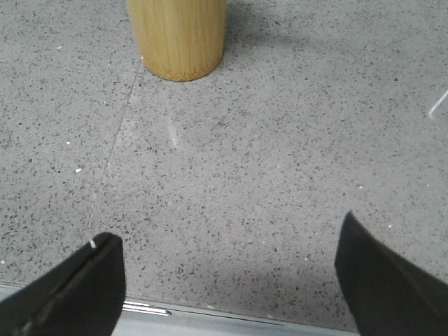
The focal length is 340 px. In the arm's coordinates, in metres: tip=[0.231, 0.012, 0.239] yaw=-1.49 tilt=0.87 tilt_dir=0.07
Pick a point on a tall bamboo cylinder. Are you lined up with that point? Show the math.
Tall bamboo cylinder: pixel (179, 33)
Where the gripper would land, going straight down: (228, 303)
Error right in the picture ≈ -0.033 m
Error up in the picture ≈ 0.184 m
Picture right, in the arm's axes = (cos(yaw), sin(yaw)) = (cos(-1.49), sin(-1.49)) = (0.081, -0.997)
Picture up, in the arm's axes = (-sin(yaw), cos(yaw)) = (0.997, 0.081)
Move = error right × picture right + error up × picture up = -0.033 × (0.081, -0.997) + 0.184 × (0.997, 0.081) = (0.181, 0.048) m
New position = tip + move = (0.231, 0.012) + (0.181, 0.048) = (0.412, 0.060) m
Length of the move = √(0.181² + 0.048²) = 0.187 m
Lined up (within 0.02 m)? 0.187 ≥ 0.02, so no
